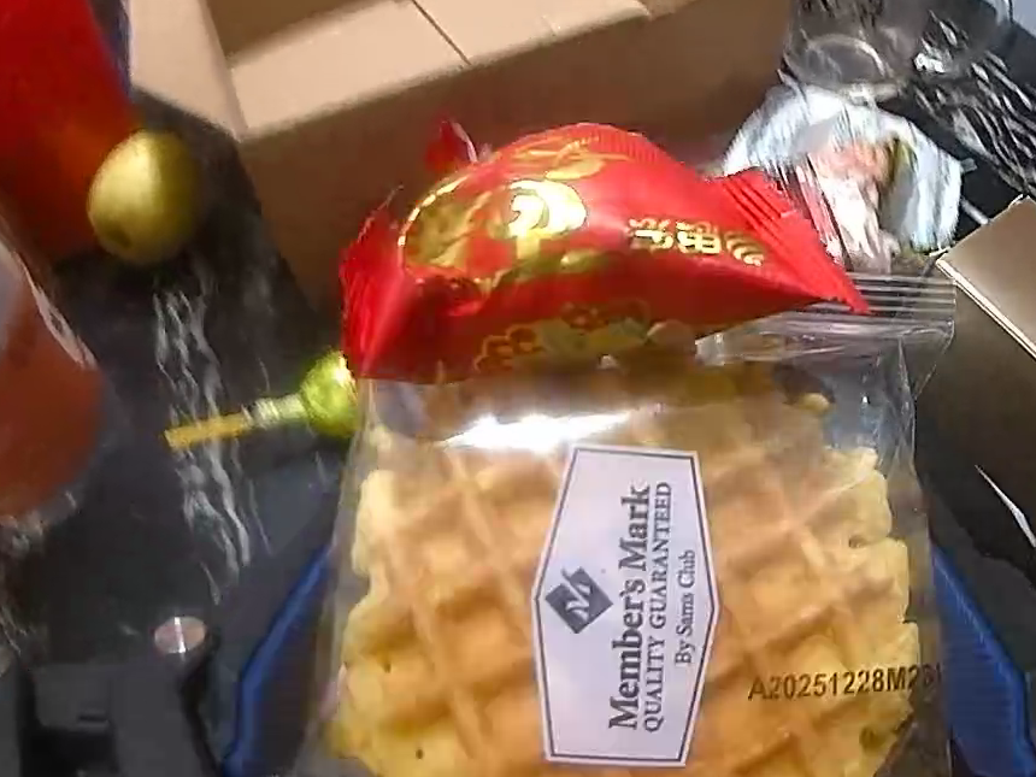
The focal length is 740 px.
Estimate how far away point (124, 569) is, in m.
0.20
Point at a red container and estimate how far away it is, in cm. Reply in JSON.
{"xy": [9, 68], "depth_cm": 21.8}
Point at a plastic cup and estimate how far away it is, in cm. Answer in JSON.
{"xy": [1, 433], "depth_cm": 18.0}
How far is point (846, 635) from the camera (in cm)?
8.4
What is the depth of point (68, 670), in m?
0.06
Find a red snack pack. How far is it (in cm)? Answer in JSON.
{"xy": [570, 242], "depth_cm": 8.8}
